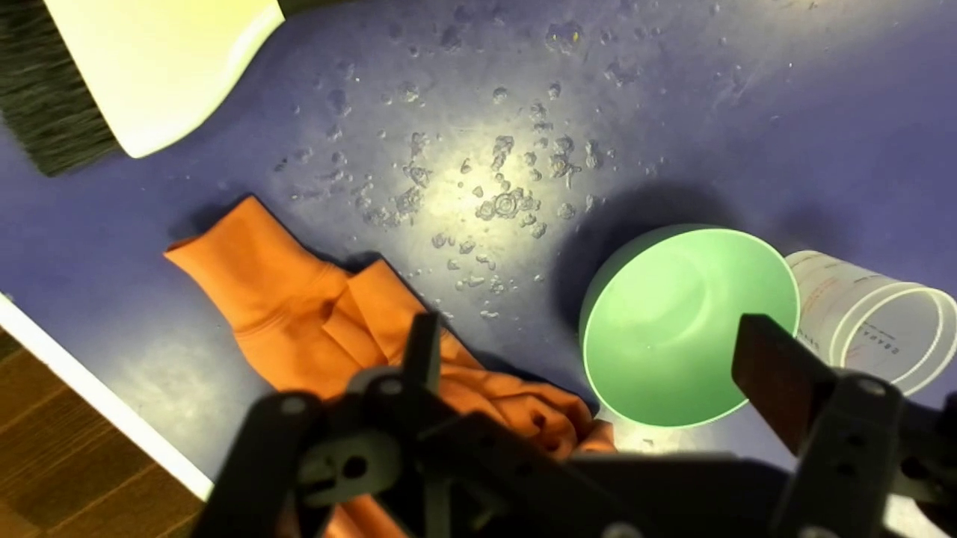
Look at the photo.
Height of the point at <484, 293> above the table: 0.0 centimeters.
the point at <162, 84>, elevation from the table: 3.4 centimeters.
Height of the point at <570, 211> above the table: 0.0 centimeters.
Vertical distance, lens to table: 40.5 centimeters.
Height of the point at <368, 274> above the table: 2.2 centimeters.
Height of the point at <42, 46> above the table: 3.0 centimeters.
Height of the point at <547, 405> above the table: 2.2 centimeters.
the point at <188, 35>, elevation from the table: 3.5 centimeters.
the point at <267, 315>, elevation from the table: 3.7 centimeters.
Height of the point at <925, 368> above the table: 10.5 centimeters.
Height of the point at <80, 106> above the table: 2.5 centimeters.
